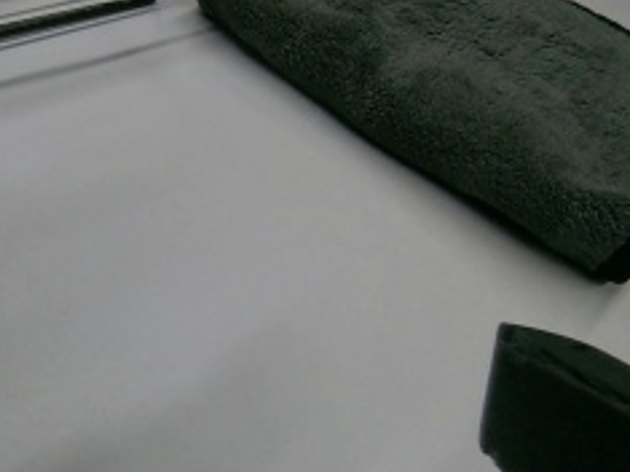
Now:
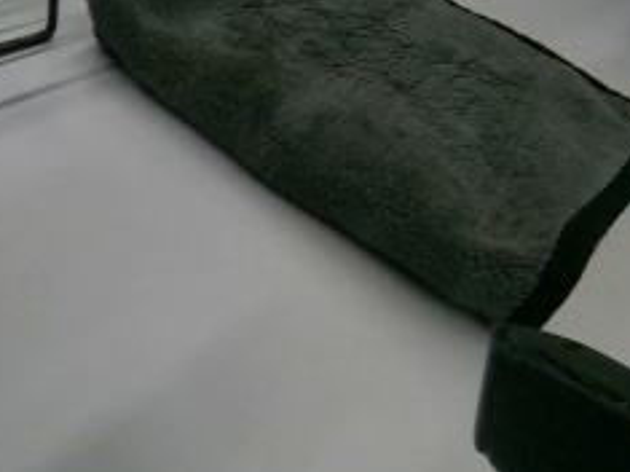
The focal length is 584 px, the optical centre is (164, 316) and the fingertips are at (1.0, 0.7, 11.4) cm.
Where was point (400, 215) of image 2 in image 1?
[506, 161]
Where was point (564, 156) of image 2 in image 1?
out of view
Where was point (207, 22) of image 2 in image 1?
out of view
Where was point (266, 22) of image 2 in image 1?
out of view
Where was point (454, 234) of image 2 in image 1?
[560, 177]
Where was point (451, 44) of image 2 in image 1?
[534, 19]
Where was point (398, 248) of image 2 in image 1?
[501, 193]
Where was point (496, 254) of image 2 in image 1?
[602, 195]
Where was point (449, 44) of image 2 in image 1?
[532, 19]
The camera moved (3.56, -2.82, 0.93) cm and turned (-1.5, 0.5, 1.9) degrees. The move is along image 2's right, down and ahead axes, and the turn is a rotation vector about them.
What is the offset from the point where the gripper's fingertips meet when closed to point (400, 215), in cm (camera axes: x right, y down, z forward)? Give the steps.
Match in image 1: (506, 161)
Lens distortion: small
Corrected for the turn = (506, 161) rotated by (1.5, -0.5, -1.9) degrees = (496, 134)
Shift in x = 496 − 400 = 96 px
Pixels from centre = 496 − 164 = 332 px
Depth = (focal length × move right − pixels from centre × move ahead) ÷ shift = (584 × 3.56 − 332 × 0.93) ÷ 96 = (2079.04 − 308.76) ÷ 96 = 1770.28 ÷ 96 = 18.4 cm
Right of the camera = (x − centre x) × depth ÷ focal length = (400 − 164) × 18.4 ÷ 584 = 7.4 cm
Down from the camera = (y − centre y) × depth ÷ focal length = (215 − 316) × 18.4 ÷ 584 = -3.2 cm
From the fingertips = (right, down, depth) − fingertips = (7.4, -3.2, 18.4) − (1.0, 0.7, 11.4) = (6.4, -3.9, 7.0) cm
Between the fingers? no
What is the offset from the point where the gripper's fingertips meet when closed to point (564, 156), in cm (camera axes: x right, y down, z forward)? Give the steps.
Match in image 1: out of view, so can't triangulate
Estimated depth ≈ 20.9 cm
Right of the camera ≈ 14.5 cm
Down from the camera ≈ -5.8 cm
From the fingertips = (right, down, depth) − fingertips = (14.5, -5.8, 20.9) − (1.0, 0.7, 11.4) = (13.5, -6.5, 9.5) cm
Between the fingers? no
